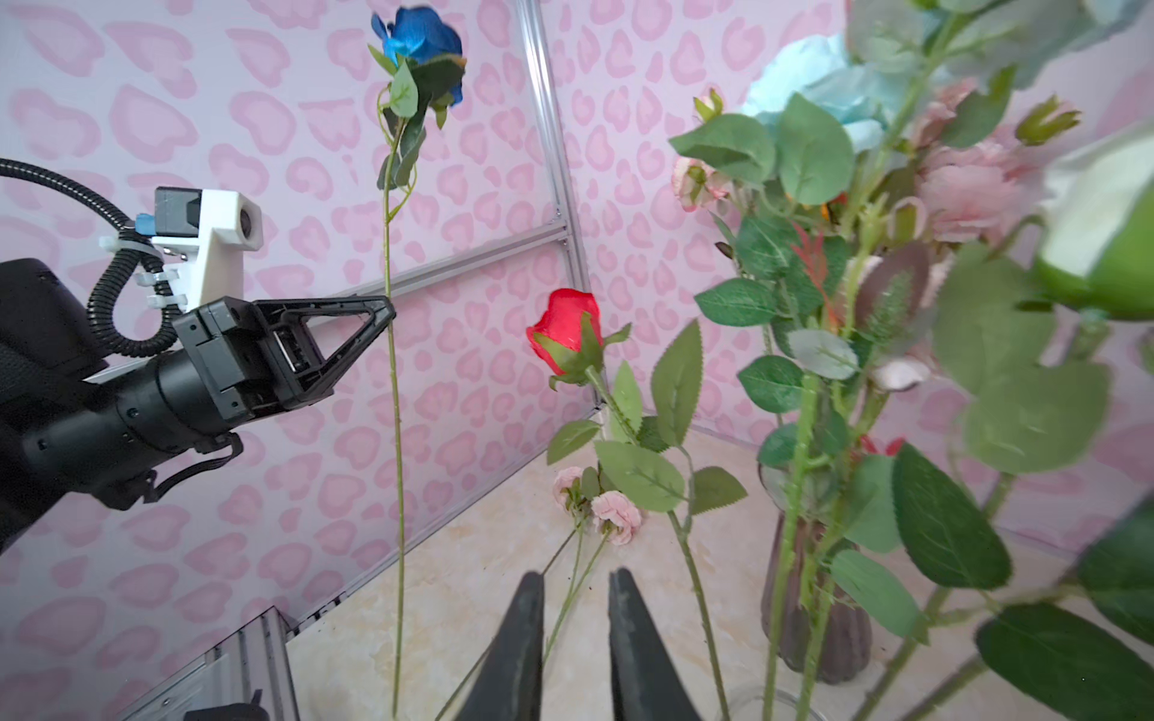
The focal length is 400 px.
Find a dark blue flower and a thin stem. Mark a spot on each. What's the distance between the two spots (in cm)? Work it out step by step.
Dark blue flower: pixel (418, 38), depth ≈ 28.4 cm
Thin stem: pixel (683, 544), depth ≈ 22.5 cm
Difference across the image ≈ 35.3 cm
Depth difference = 28.4 − 22.5 = 5.9 cm
Straight-line distance = √(difference across the image² + depth difference²) = √(35.3² + 5.9²) = 35.8 cm
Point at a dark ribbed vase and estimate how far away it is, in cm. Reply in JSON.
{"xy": [847, 632], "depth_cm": 37.5}
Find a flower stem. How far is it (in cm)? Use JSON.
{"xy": [807, 419], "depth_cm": 19.4}
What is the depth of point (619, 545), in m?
0.598
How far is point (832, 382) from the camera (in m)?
0.186
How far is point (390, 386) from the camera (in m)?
0.705
